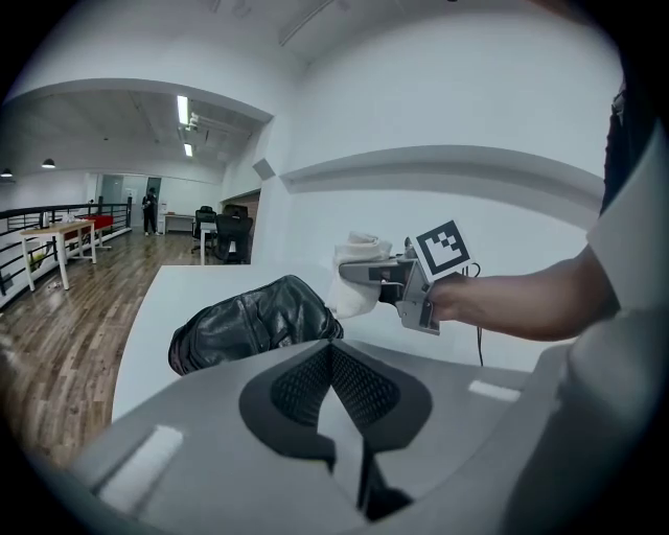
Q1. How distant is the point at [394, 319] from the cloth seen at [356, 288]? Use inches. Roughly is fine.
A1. 16in

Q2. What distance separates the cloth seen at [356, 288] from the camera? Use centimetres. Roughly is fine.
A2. 26cm

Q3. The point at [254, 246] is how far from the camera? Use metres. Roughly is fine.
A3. 1.81m

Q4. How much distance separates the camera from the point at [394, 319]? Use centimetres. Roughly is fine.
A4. 57cm

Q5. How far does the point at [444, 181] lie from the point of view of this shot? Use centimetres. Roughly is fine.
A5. 61cm

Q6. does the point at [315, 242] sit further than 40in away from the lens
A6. yes

